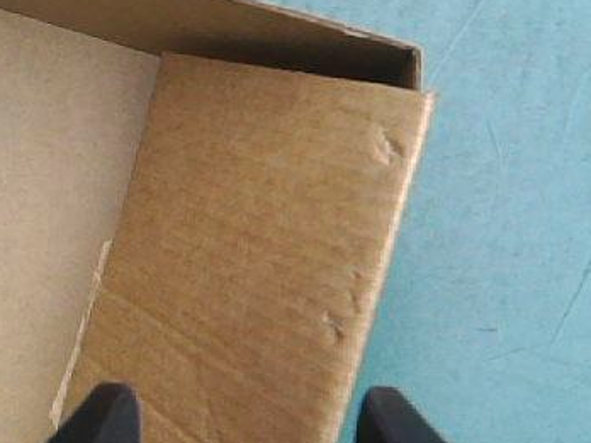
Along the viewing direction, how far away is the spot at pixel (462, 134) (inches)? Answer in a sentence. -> The distance between the lens and the spot at pixel (462, 134) is 11.3 in.
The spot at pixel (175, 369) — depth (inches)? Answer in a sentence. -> The z-distance from the camera to the spot at pixel (175, 369) is 8.6 in.
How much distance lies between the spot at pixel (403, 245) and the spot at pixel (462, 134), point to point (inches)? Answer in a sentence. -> The actual distance between the spot at pixel (403, 245) and the spot at pixel (462, 134) is close to 1.6 in.
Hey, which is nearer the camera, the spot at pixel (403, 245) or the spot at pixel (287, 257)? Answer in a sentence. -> Of the spot at pixel (403, 245) and the spot at pixel (287, 257), the lower depth value goes to the spot at pixel (287, 257).
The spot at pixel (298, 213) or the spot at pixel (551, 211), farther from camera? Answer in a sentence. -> Between the spot at pixel (551, 211) and the spot at pixel (298, 213), the one that lies farther from the camera is the spot at pixel (551, 211).
